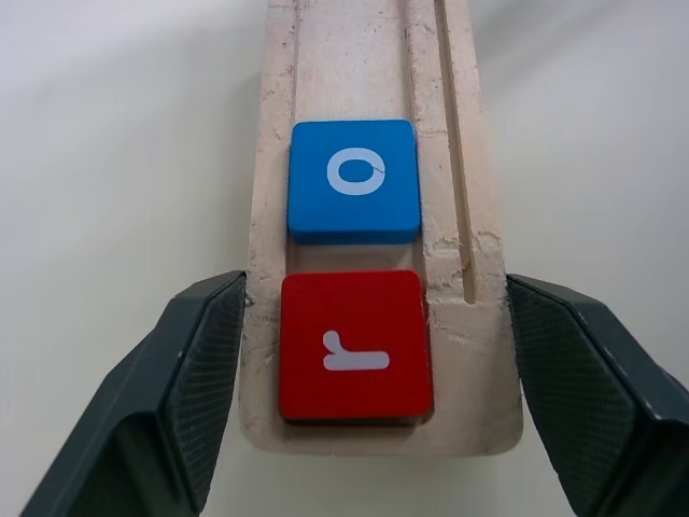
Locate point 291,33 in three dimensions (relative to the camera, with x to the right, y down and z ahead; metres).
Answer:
(-0.016, -0.070, 0.129)

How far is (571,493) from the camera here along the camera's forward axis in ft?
0.233

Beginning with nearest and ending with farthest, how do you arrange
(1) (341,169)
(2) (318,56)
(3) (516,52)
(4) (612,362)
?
(4) (612,362), (1) (341,169), (2) (318,56), (3) (516,52)

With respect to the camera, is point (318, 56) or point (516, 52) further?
point (516, 52)

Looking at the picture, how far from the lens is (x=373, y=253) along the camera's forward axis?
0.104m

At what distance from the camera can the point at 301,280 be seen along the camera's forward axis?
9.5 cm

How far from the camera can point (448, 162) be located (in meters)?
0.110

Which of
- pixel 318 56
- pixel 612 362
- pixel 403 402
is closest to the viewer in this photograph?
pixel 612 362

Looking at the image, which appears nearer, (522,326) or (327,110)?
(522,326)

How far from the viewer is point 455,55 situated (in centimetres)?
12.0

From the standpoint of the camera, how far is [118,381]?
0.062 m

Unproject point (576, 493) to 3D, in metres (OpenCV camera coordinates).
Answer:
(0.039, 0.039, 0.070)

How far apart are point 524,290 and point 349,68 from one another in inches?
3.19

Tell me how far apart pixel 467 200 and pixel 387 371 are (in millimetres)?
47

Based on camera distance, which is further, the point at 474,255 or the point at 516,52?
the point at 516,52

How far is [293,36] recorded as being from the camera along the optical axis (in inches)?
5.08

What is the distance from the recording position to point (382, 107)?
119mm

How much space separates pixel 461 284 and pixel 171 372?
0.064 meters

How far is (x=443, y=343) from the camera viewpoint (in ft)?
0.305

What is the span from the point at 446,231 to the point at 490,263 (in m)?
0.013

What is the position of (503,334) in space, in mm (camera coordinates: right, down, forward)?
(35, 16, 92)

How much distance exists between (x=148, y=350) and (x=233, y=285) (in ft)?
0.091

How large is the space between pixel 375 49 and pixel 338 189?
53mm
